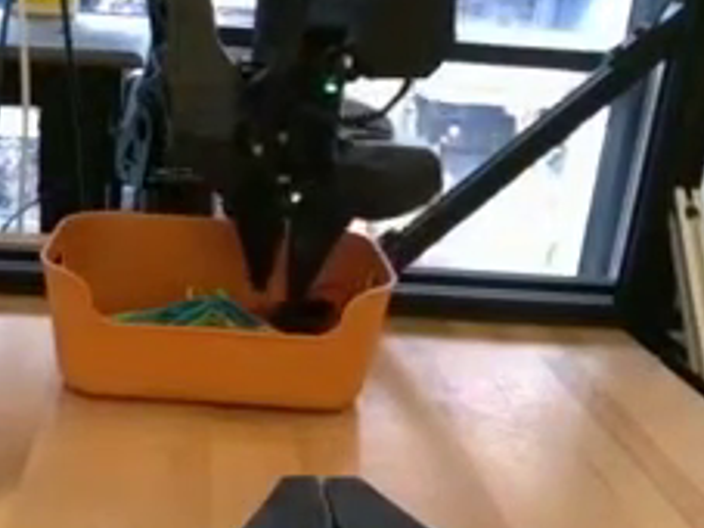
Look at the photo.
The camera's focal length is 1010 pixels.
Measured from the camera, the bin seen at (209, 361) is 558 mm away.
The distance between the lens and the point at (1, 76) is 1049 mm.
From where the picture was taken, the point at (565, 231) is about 858 mm away.
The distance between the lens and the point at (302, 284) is 625 mm.
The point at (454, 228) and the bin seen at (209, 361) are 323 mm apart.
